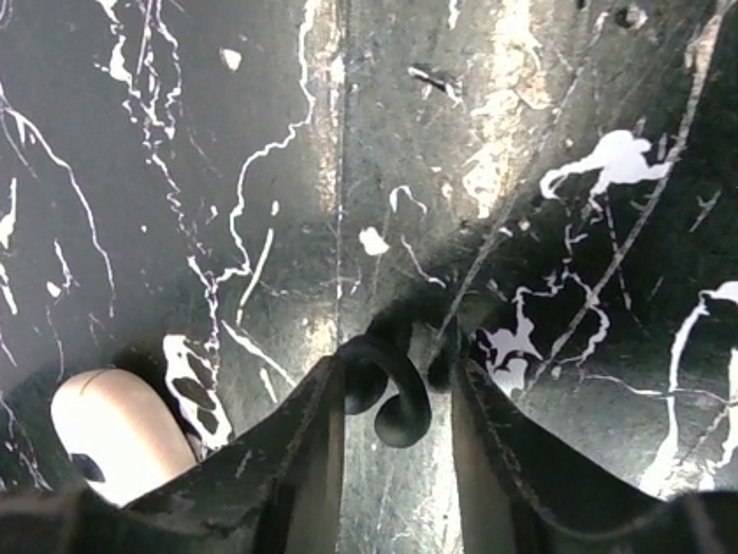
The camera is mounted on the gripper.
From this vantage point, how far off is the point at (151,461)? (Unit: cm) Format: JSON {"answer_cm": 21.5}
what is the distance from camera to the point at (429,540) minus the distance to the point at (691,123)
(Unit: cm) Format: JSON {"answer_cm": 8.3}
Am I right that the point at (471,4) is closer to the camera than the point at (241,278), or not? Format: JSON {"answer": true}
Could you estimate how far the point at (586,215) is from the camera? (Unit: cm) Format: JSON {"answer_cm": 11.9}
